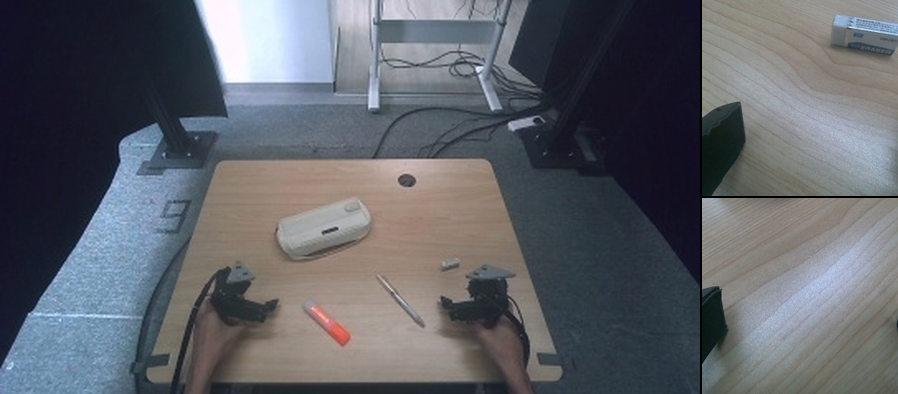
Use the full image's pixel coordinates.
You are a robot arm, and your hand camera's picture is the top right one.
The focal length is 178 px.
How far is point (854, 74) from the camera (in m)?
0.115
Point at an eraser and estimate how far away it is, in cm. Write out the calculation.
Position in the image: (867, 35)
Opposite edges: (864, 50), (869, 19)
Apparent span = √((869 − 864)² + (50 − 19)²) = 31 px
Physical span ≈ 1.9 cm
Depth = focal length × physical span / apparent span = 178 × 1.9 / 31 = 10.9 cm
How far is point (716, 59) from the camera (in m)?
0.121
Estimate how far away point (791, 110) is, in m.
0.104
